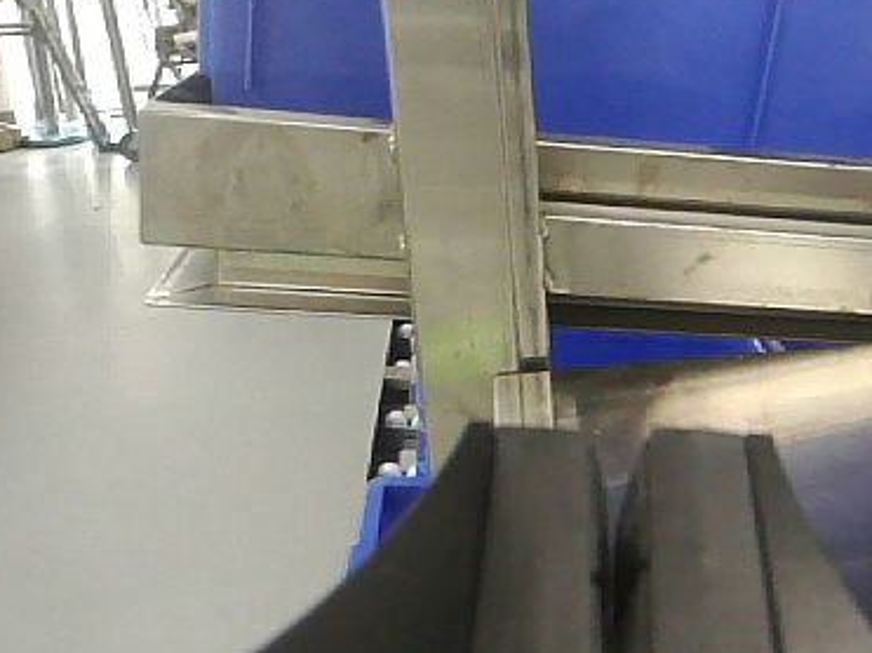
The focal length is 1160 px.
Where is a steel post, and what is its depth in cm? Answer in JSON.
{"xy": [445, 69], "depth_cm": 48.2}
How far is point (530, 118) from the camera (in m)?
0.49
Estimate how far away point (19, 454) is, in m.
1.87
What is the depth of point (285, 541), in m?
1.59
